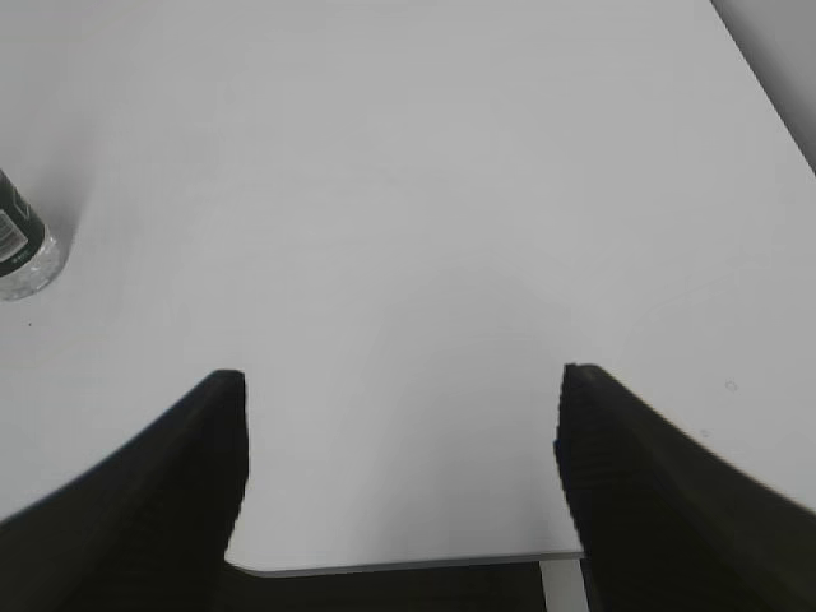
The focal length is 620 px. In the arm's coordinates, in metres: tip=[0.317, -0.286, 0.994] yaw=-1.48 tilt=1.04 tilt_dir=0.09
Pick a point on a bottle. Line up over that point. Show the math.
Bottle: pixel (29, 249)
Where the gripper would land: (399, 605)
Gap right in the picture ≈ -0.234 m
Gap up in the picture ≈ 0.205 m
Picture right, in the arm's axes = (cos(yaw), sin(yaw)) = (cos(-1.48), sin(-1.48)) = (0.091, -0.996)
Picture up, in the arm's axes = (-sin(yaw), cos(yaw)) = (0.996, 0.091)
Move = gap right · picture right + gap up · picture up = -0.234 · (0.091, -0.996) + 0.205 · (0.996, 0.091) = (0.183, 0.252) m
Goal = tip + move = (0.317, -0.286) + (0.183, 0.252) = (0.500, -0.034) m
Distance to move = √(0.183² + 0.252²) = 0.311 m
Lined up to begin with (within 0.02 m)? 0.311 ≥ 0.02, so no
